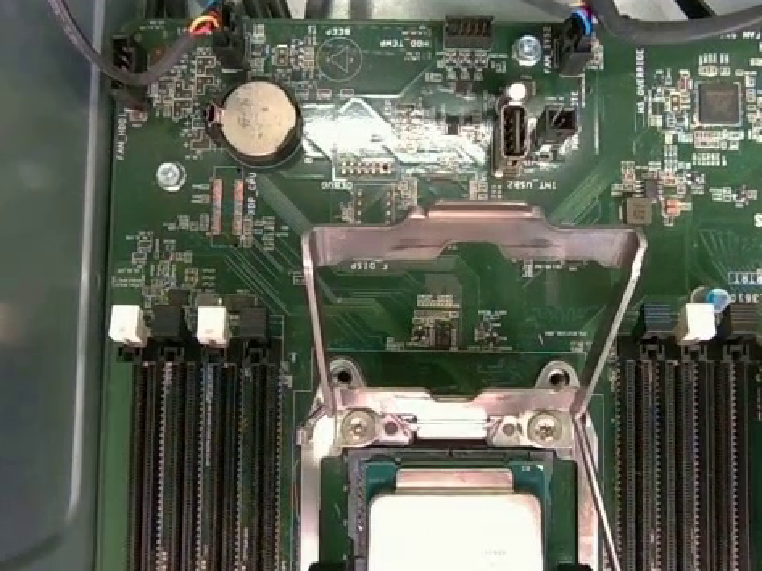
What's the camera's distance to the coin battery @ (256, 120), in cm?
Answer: 16.4
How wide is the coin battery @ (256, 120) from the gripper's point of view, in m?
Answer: 0.024
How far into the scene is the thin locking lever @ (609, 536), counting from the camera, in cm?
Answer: 15.2
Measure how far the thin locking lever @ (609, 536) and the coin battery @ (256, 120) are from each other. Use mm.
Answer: 135
